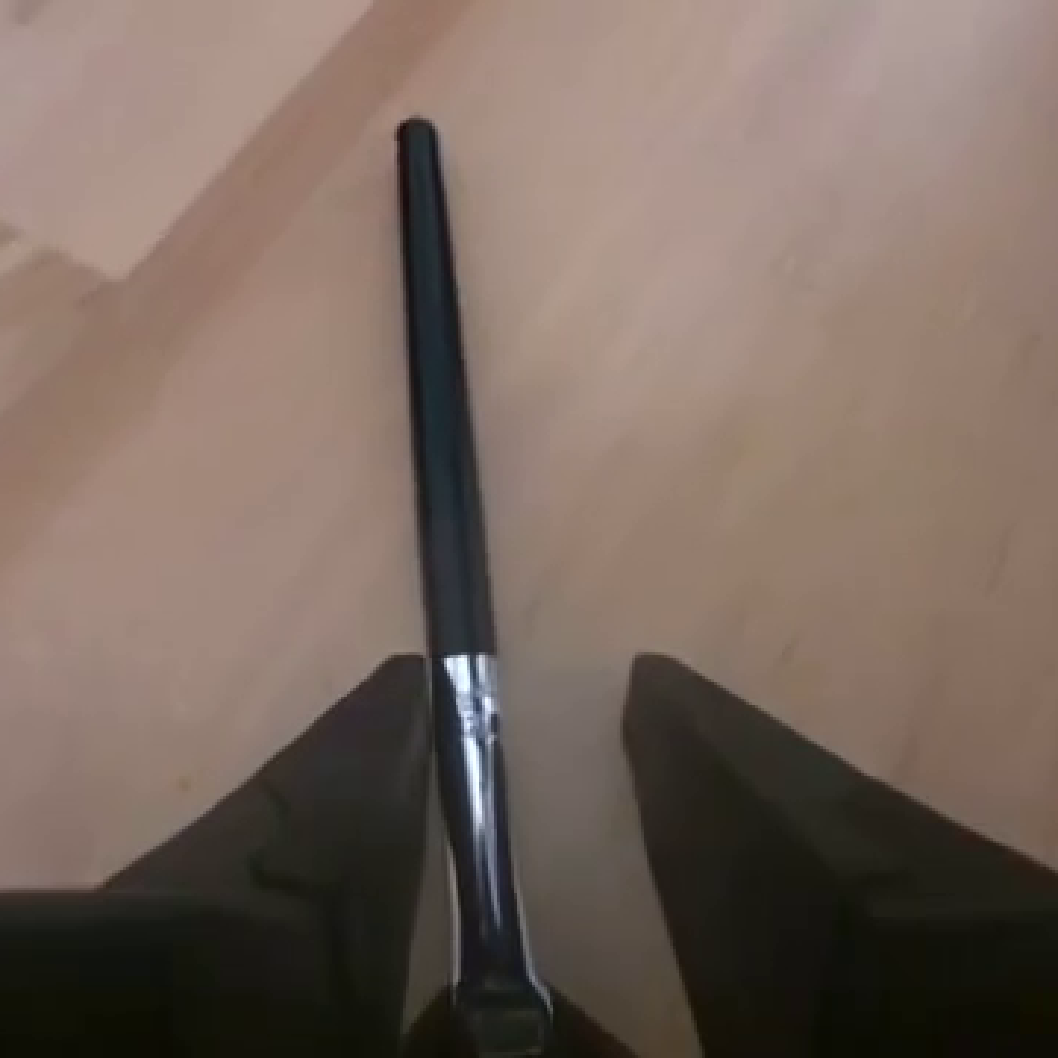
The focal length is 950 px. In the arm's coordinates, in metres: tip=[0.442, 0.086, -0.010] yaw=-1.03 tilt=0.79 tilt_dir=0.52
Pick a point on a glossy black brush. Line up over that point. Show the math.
Glossy black brush: at (451, 474)
Spot straight below the gripper: (537, 699)
Gap right in the image ~ -0.010 m
Gap up in the image ~ 0.027 m
Image right, in the arm's axes = (cos(yaw), sin(yaw)) = (cos(-1.03), sin(-1.03)) = (0.515, -0.857)
Image up, in the arm's axes = (-sin(yaw), cos(yaw)) = (0.857, 0.515)
Move = gap right * image right + gap up * image up = -0.010 * (0.515, -0.857) + 0.027 * (0.857, 0.515) = (0.018, 0.022) m
Target = tip + move = (0.442, 0.086) + (0.018, 0.022) = (0.460, 0.108) m
Distance to move = sqrt(0.018**2 + 0.022**2) = 0.028 m
Lined up to begin with (within 0.02 m)? 0.028 >= 0.02, so no
